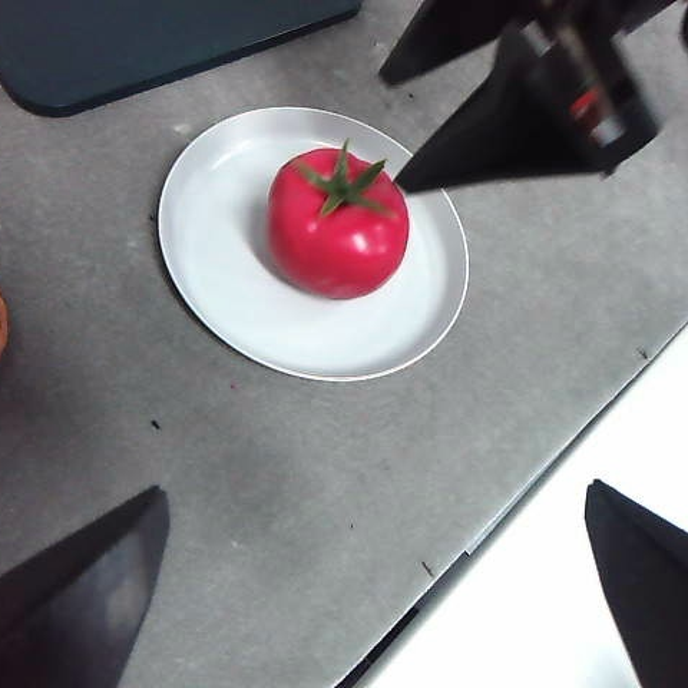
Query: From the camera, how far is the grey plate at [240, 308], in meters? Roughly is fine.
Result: ~0.36 meters
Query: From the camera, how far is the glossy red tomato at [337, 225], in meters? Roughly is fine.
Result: ~0.34 meters
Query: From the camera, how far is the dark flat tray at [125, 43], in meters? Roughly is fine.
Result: ~0.40 meters
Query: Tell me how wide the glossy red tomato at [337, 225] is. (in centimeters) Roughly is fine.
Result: ~8 centimeters
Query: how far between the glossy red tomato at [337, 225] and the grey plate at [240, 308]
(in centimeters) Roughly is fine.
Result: ~7 centimeters
